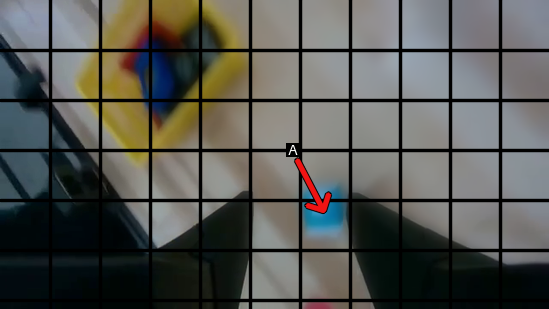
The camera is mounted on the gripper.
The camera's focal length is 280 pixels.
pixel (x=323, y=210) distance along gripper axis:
10.1 cm
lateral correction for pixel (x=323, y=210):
Right
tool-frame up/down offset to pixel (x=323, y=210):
Down: 6.5 cm
